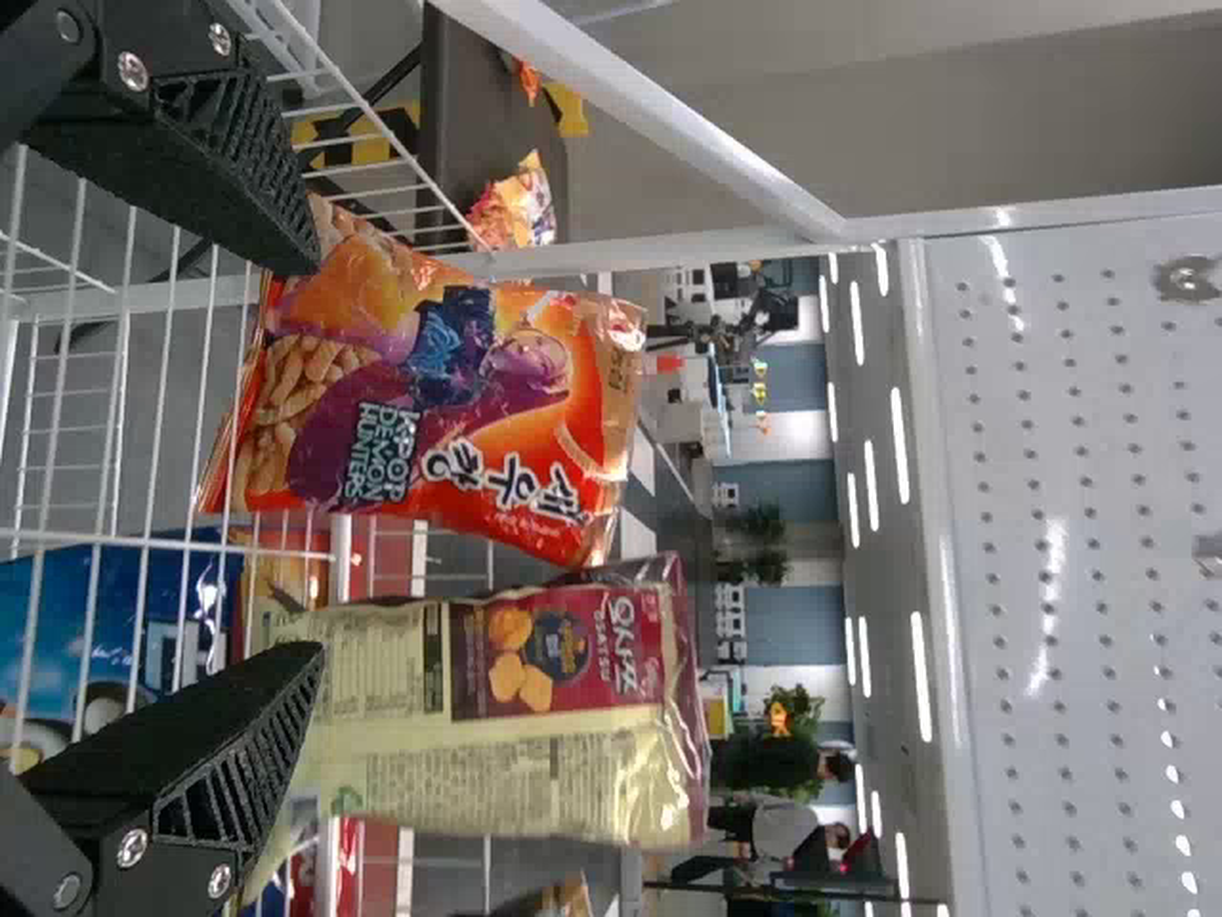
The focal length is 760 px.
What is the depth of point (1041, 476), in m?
0.389
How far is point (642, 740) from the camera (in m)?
0.391
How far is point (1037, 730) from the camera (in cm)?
37.1
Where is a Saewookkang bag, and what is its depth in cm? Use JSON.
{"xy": [422, 392], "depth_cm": 38.2}
